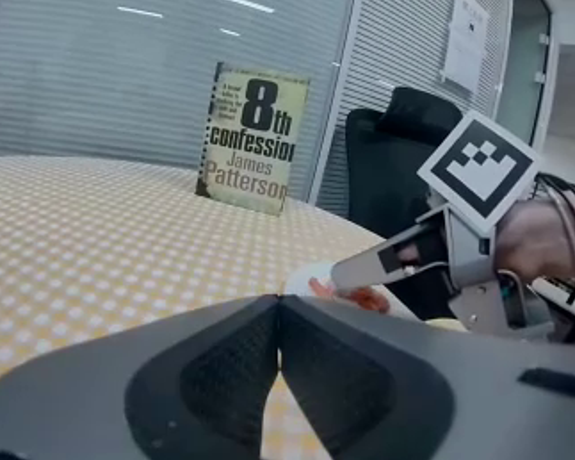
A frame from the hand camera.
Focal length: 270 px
Operator: Can you tell how far point (48, 248) is from the camera in metres? Reply in plain English.
Robot: Around 0.237 meters.
Operator: Of point (72, 49) and point (262, 47), which is a longer way from the camera? Reply in plain English.
Robot: Probably point (262, 47).
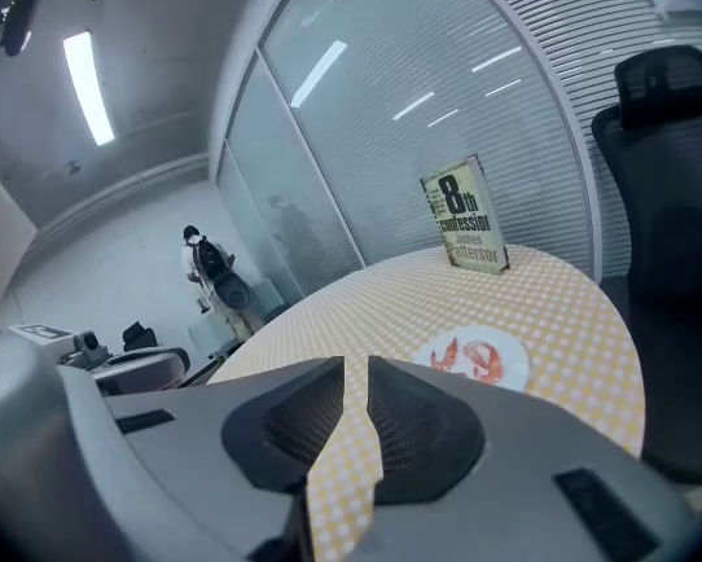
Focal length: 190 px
Operator: Can you tell how far the plate at (516, 354) is from the camera in metres? Reply in plain English.
Robot: Around 0.194 meters.
Operator: Of point (534, 301) and point (305, 100), which is a longer way from the camera? Reply in plain English.
Robot: Probably point (305, 100).
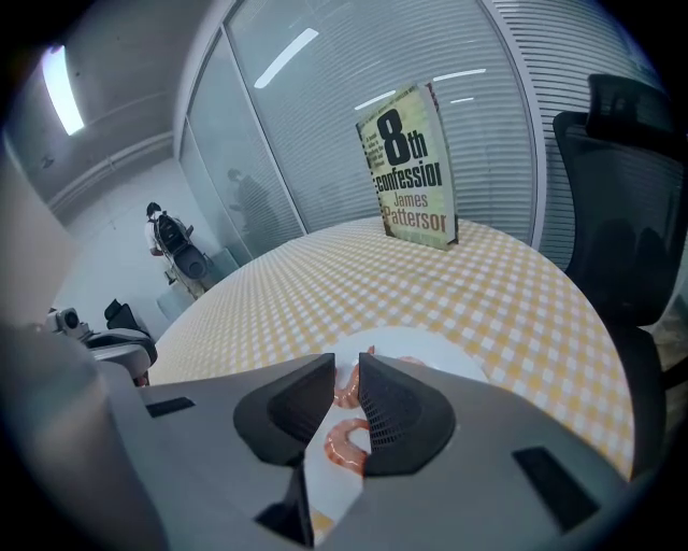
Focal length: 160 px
Operator: Can you tell how far the orange shrimp at (347, 400) is from the camera in metres? Reply in plain English.
Robot: Around 0.108 meters.
Operator: Of the plate at (430, 349) and point (320, 312), which is a longer way from the camera? Reply in plain English.
Robot: Probably point (320, 312).
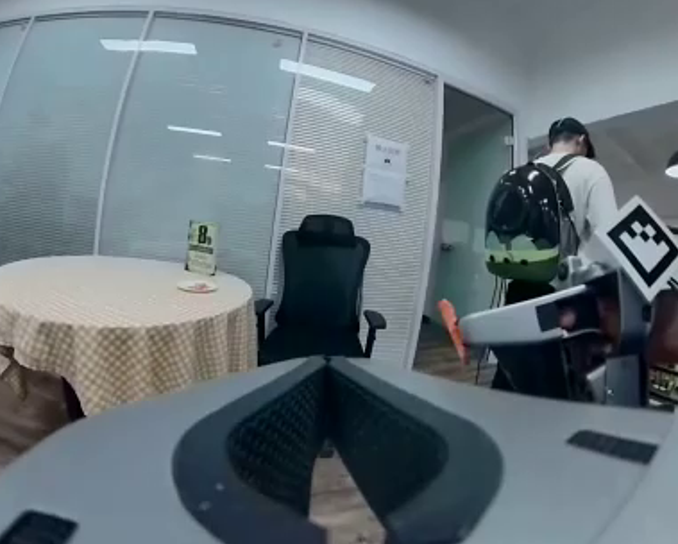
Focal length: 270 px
Operator: Can you tell how far point (172, 119) is from the camera in metres? Reply in plain English.
Robot: Around 1.293 meters.
Operator: Of point (305, 231) and the plate at (195, 287), which is a longer way from the camera? Reply in plain English.
Robot: Probably point (305, 231).
